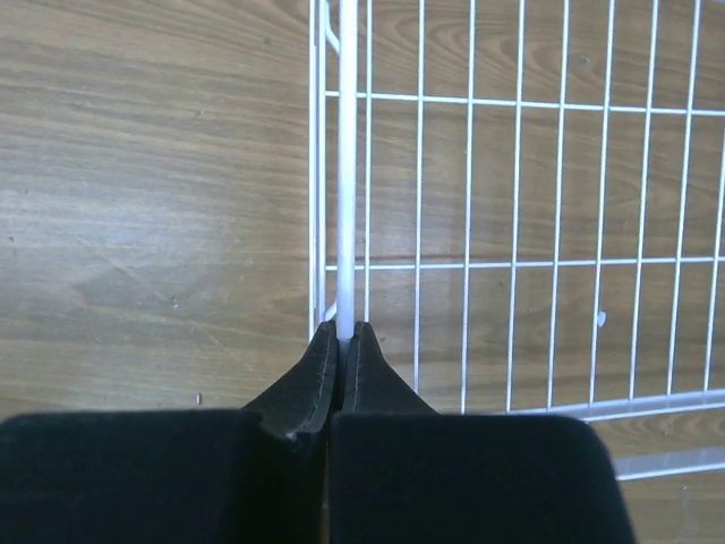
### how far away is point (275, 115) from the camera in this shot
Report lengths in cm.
25.4

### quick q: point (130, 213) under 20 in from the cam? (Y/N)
Y

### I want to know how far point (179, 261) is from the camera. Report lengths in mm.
252

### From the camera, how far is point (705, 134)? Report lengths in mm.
308

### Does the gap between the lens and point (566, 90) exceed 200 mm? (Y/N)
Y

